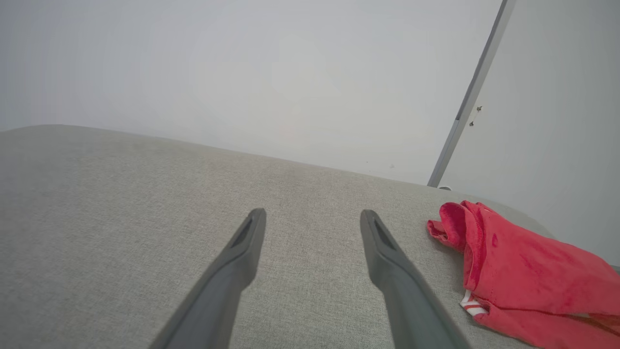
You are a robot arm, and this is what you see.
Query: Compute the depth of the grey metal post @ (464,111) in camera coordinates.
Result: Maybe 56.9 cm.
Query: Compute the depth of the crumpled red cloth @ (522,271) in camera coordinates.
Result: Maybe 21.7 cm.
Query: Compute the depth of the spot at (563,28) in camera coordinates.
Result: Maybe 47.8 cm.
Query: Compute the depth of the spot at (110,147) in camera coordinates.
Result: Maybe 41.0 cm.
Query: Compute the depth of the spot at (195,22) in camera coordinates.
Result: Maybe 50.4 cm.
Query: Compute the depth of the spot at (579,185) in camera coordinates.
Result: Maybe 61.9 cm.
